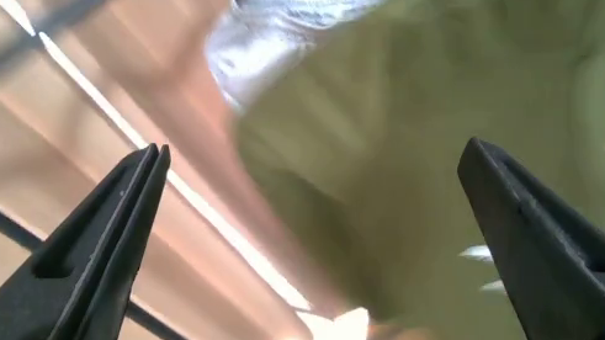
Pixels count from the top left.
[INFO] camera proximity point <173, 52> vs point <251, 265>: point <173, 52>
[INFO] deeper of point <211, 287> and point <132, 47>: point <211, 287>
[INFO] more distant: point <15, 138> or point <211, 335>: point <211, 335>
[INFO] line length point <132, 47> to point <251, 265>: 54.7 cm
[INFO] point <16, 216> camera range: 61.2 cm
